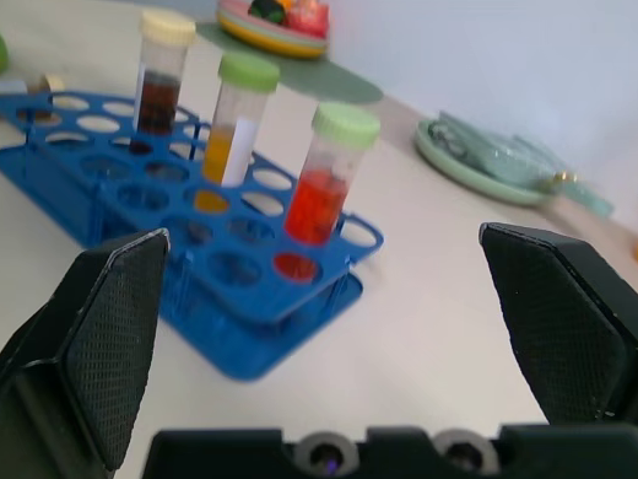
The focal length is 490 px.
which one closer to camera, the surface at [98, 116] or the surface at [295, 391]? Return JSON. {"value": "surface at [295, 391]"}
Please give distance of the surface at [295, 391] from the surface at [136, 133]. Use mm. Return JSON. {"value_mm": 194}
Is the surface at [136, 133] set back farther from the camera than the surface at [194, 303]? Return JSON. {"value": true}
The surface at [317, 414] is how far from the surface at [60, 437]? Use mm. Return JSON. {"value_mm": 188}
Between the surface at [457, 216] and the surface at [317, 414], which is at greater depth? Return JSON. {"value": "surface at [457, 216]"}
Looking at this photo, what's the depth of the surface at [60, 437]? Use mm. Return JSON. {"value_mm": 63}
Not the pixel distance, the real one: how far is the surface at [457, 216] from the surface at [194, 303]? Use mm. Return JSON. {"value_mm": 325}
